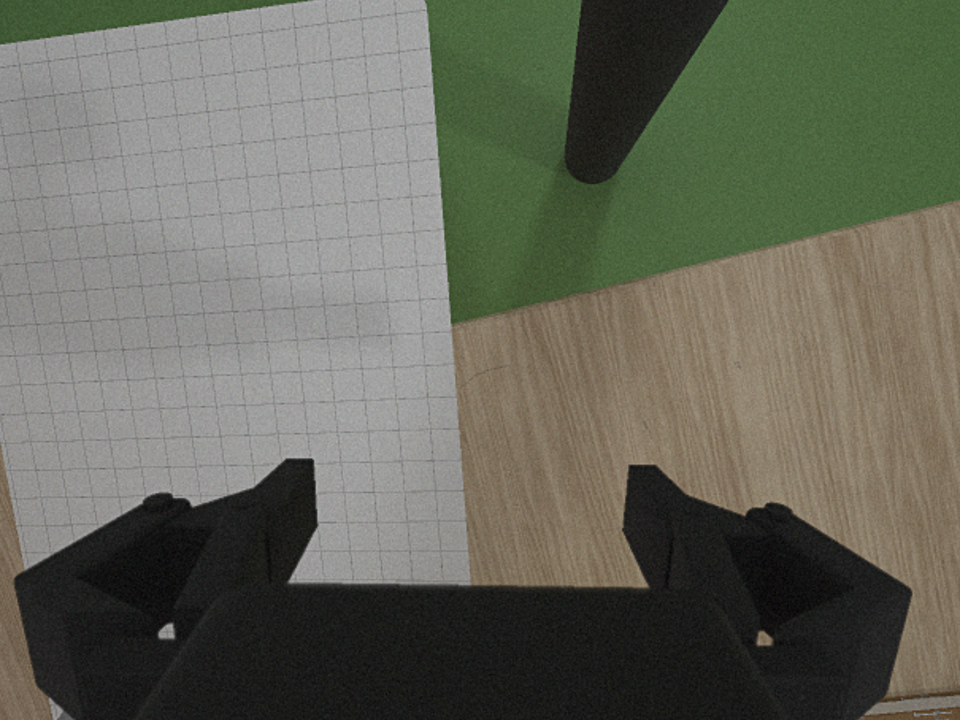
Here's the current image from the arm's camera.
Operator: How far does the TCP still need to travel forward to reach the level of pixel column 140, row 208?
A) 16.0 cm
B) 7.4 cm
C) 10.8 cm
Robot: A
Operator: How far does the TCP still need to travel forward to reach the level of pixel column 722, row 287?
A) 25.2 cm
B) 12.0 cm
Robot: B
Operator: How far does the TCP still need to travel forward to reach the level of pixel column 456, row 552?
A) 12.1 cm
B) 23.7 cm
Robot: A
Operator: You're trying to reach pixel column 722, row 287. Move left or right?
A) left
B) right
Robot: B
